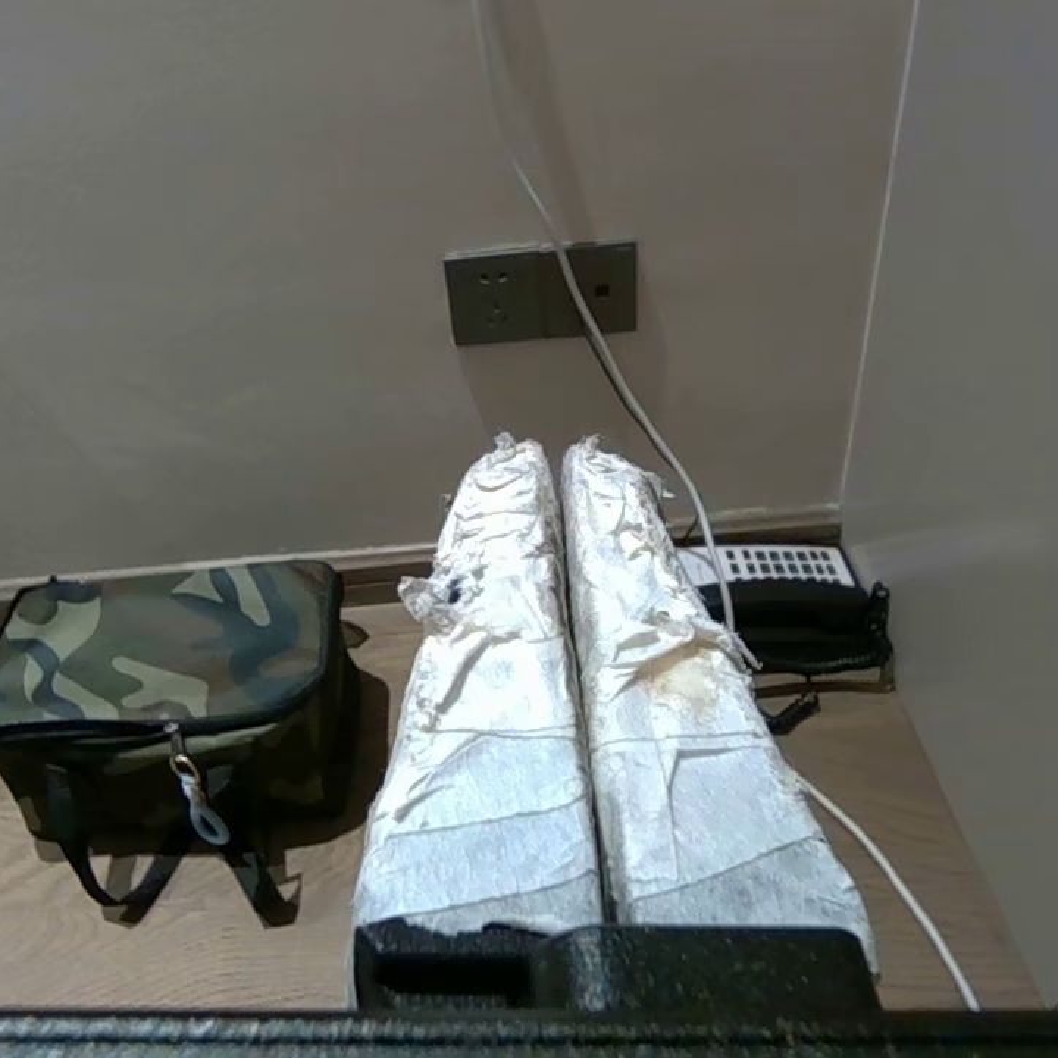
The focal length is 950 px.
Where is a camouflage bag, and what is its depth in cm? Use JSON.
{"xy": [157, 714], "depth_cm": 78.7}
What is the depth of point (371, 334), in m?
0.908
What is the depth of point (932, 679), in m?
0.840
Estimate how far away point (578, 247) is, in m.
0.848
